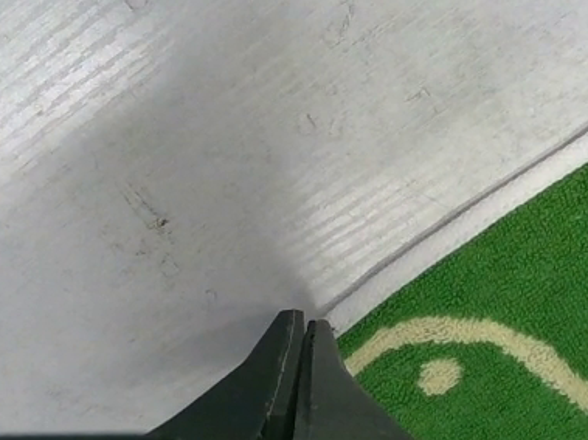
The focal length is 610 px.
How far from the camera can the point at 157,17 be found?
127 millimetres

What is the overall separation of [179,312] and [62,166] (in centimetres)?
4.3

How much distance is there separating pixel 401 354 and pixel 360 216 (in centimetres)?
4.1

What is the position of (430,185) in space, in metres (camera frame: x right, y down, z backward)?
(0.033, -0.008, -0.146)

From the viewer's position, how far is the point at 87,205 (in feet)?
0.45

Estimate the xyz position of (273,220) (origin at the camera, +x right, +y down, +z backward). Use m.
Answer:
(-0.005, 0.000, -0.144)

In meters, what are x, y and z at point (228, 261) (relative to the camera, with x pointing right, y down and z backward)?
(-0.015, 0.010, -0.146)

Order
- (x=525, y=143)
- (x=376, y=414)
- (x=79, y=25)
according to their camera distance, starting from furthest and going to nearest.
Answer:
(x=525, y=143)
(x=79, y=25)
(x=376, y=414)

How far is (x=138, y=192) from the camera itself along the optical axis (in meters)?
0.14

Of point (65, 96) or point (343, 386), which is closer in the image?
point (343, 386)

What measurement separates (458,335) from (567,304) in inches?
1.23

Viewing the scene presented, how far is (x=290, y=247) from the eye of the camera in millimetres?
147

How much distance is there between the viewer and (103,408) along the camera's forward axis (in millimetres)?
153

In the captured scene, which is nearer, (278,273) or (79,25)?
(79,25)

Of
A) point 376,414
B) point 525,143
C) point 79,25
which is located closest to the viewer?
point 376,414

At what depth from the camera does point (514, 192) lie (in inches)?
5.90

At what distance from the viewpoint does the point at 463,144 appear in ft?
0.47

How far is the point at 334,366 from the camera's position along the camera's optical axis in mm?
105

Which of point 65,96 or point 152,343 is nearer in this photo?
point 65,96

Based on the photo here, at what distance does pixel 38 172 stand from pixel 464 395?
0.402 feet

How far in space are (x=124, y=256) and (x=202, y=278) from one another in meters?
0.02

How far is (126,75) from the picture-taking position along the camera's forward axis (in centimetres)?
13.0
